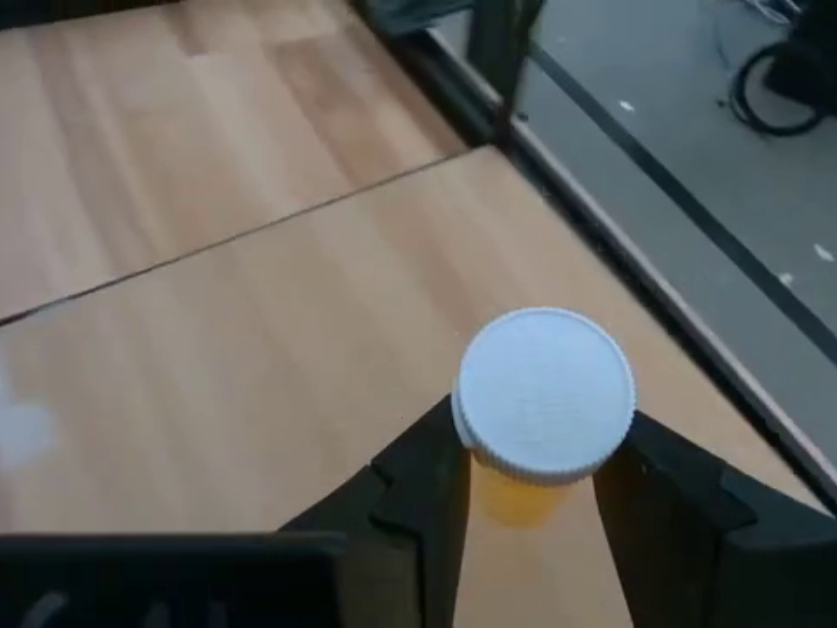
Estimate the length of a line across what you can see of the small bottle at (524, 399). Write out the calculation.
True size ≈ 2.5 cm
Edges: (470, 345), (594, 470)
Size in pixels = sqrt((594 - 470)^2 + (470 - 345)^2) = 176 px
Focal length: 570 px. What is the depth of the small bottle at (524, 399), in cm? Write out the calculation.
Depth = focal length * true size / size in pixels = 570 * 2.5 / 176 = 8.1 cm
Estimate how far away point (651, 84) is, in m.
1.765
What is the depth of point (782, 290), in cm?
136.7
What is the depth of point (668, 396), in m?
0.188
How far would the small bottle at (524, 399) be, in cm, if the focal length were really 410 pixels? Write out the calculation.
Depth = focal length * true size / size in pixels = 410 * 2.5 / 176 = 5.8 cm
